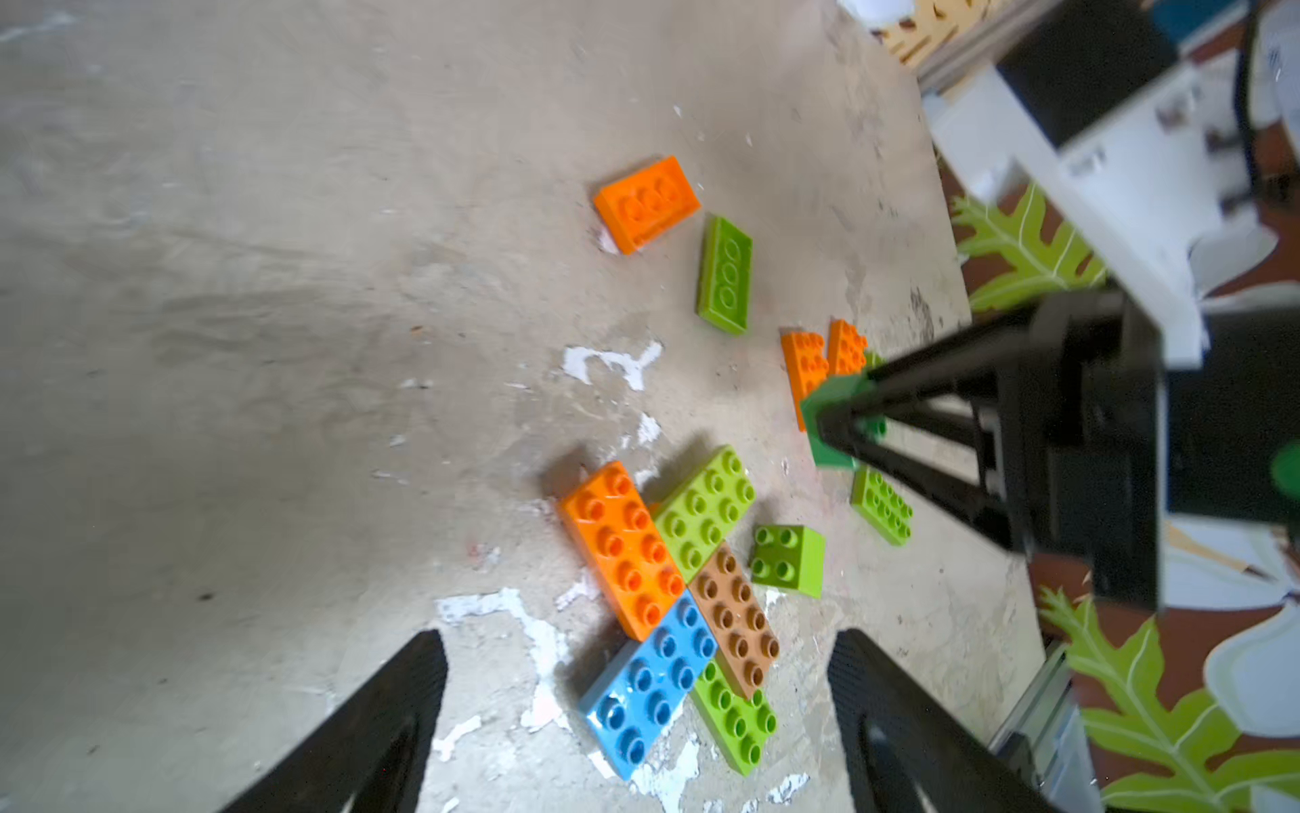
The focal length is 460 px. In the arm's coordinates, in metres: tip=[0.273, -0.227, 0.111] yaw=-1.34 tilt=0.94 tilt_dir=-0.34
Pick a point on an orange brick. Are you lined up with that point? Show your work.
Orange brick: pixel (607, 517)
Where the gripper would land if lowered vertically: (487, 605)
Error right in the image ~ 0.039 m
Error up in the image ~ 0.030 m
Image right, in the arm's axes = (cos(yaw), sin(yaw)) = (cos(-1.34), sin(-1.34)) = (0.229, -0.973)
Image up, in the arm's axes = (-sin(yaw), cos(yaw)) = (0.973, 0.229)
Move = error right * image right + error up * image up = 0.039 * (0.229, -0.973) + 0.030 * (0.973, 0.229) = (0.038, -0.031) m
Goal = tip + move = (0.273, -0.227) + (0.038, -0.031) = (0.311, -0.258) m
Length of the move = sqrt(0.038**2 + (-0.031)**2) = 0.049 m
Lined up (within 0.02 m)? 0.049 >= 0.02, so no
